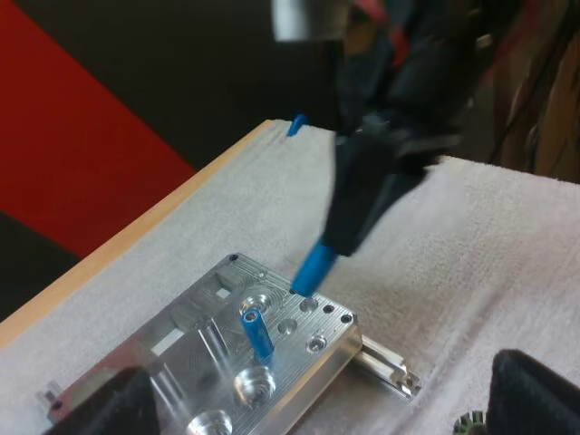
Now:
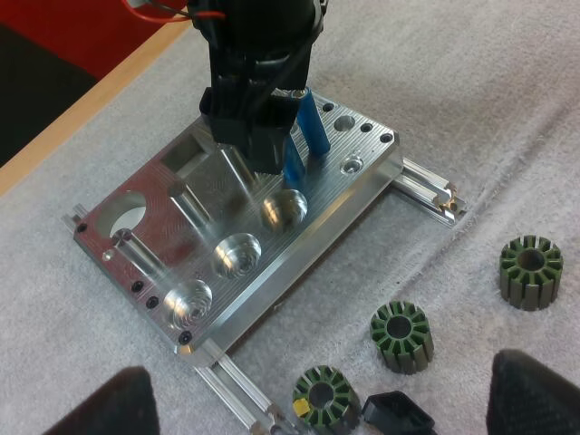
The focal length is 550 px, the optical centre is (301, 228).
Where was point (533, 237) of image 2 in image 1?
[480, 413]
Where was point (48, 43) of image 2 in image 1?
[31, 222]
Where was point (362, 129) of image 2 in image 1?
[325, 310]
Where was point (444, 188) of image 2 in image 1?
[400, 365]
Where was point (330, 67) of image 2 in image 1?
[294, 252]
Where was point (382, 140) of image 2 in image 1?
[343, 320]
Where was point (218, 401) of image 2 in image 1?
out of view
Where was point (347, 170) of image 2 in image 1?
[312, 348]
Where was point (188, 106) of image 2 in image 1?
[165, 286]
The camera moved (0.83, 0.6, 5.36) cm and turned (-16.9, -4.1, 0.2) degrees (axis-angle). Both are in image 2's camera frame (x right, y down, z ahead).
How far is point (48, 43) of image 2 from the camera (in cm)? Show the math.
Match in image 1: (31, 222)
Lens distortion: small
Without the rotation = (31, 222) rotated by (16.9, 4.1, -0.2) degrees = (67, 58)
Disparity in x = 67 - 48 = 19 px
Pixels from centre = 67 - 301 = -234 px
Depth = (focal length * move right - pixels from centre * move ahead) / disparity = (550 * 0.83 - (-234) * 5.36) / 19 = (456.5 - (-1254.24)) / 19 = 1710.74 / 19 = 90.0 cm
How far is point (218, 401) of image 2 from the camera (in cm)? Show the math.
Match in image 1: out of view, so can't triangulate
Depth ≈ 41.0 cm
